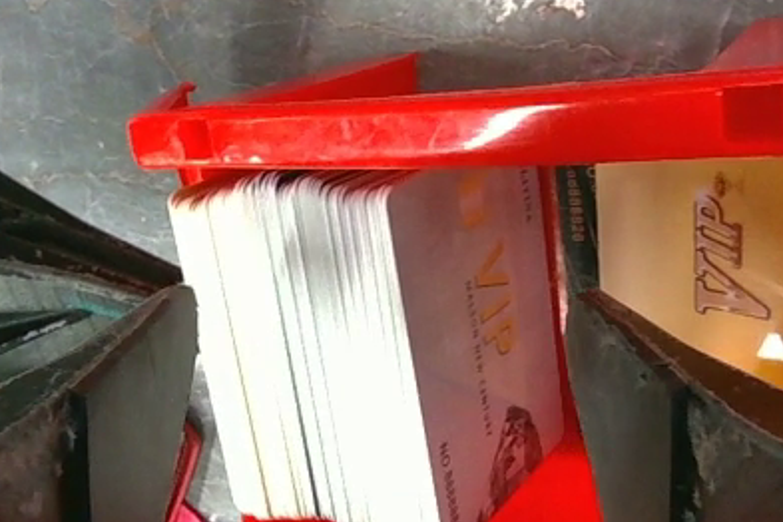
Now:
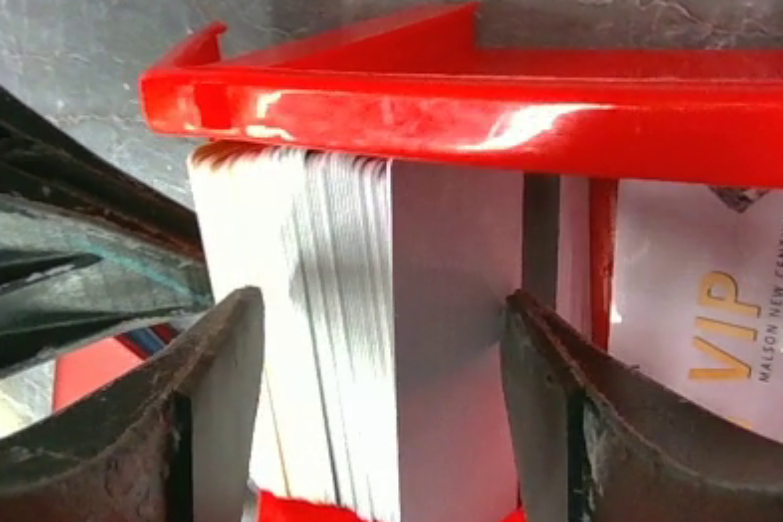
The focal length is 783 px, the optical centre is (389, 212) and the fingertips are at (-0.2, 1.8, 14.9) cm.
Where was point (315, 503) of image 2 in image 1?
[297, 518]
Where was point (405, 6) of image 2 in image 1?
[363, 57]
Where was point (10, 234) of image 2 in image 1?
[5, 297]
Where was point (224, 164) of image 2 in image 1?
[201, 202]
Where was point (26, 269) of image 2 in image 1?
[22, 329]
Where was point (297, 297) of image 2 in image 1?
[277, 315]
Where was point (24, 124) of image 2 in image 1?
[12, 195]
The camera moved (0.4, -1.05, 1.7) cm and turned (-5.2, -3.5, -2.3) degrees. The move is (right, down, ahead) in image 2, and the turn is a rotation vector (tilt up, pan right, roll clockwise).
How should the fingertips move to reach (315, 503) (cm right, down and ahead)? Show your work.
Match in image 1: (297, 518)
Lens distortion: small
With the camera's turn undone = (297, 518) rotated by (5.2, 3.5, 2.3) degrees = (337, 434)
Shift in y = 434 − 503 = -69 px
Pixels from centre = 434 − 212 = 222 px
Depth = (focal length × move down − pixels from centre × move ahead) ÷ shift = (783 × (-1.05) − 222 × 1.7) ÷ (-69) = (-822.15 − 377.4) ÷ (-69) = -1199.55 ÷ (-69) = 17.4 cm
Right of the camera = (x − centre x) × depth ÷ focal length = (315 − 389) × 17.4 ÷ 783 = -1.6 cm
Down from the camera = (y − centre y) × depth ÷ focal length = (503 − 212) × 17.4 ÷ 783 = 6.5 cm
Offset = (right, down, depth) − fingertips = (-1.6, 6.5, 17.4) − (-0.2, 1.8, 14.9) = (-1.4, 4.7, 2.5) cm
If I closed now, would that point be between the fingertips? no
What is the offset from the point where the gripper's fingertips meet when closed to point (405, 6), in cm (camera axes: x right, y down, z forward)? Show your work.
Match in image 1: (363, 57)
Lens distortion: small
With the camera's turn undone = (363, 57) rotated by (5.2, 3.5, 2.3) degrees = (419, -18)
Shift in y = -18 − 6 = -24 px
Pixels from centre = -18 − 212 = -230 px
Depth = (focal length × move down − pixels from centre × move ahead) ÷ shift = (783 × (-1.05) − (-230) × 1.7) ÷ (-24) = (-822.15 − (-391)) ÷ (-24) = -431.15 ÷ (-24) = 18.0 cm
Right of the camera = (x − centre x) × depth ÷ focal length = (405 − 389) × 18.0 ÷ 783 = 0.4 cm
Down from the camera = (y − centre y) × depth ÷ focal length = (6 − 212) × 18.0 ÷ 783 = -4.7 cm
Offset = (right, down, depth) − fingertips = (0.4, -4.7, 18.0) − (-0.2, 1.8, 14.9) = (0.6, -6.5, 3.1) cm
If I closed now, would that point be between the fingertips? no
